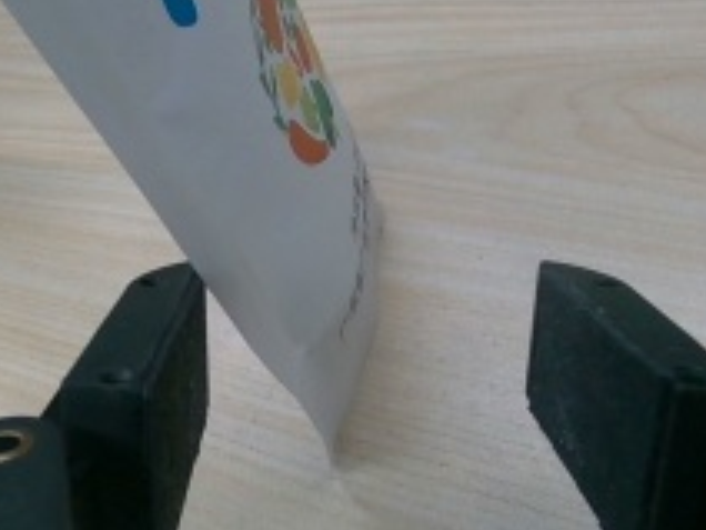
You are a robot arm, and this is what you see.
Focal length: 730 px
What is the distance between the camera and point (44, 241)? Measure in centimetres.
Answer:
22.8cm
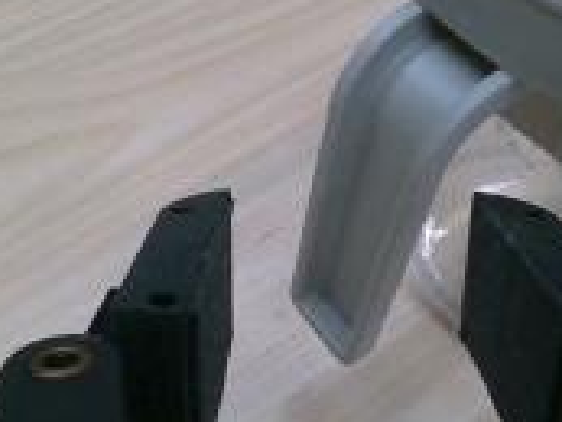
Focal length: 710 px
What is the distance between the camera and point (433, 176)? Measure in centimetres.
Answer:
10.9cm
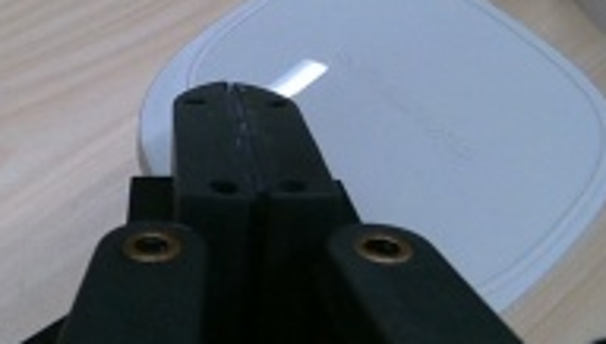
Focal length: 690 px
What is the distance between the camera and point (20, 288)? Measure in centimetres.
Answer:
21.0cm
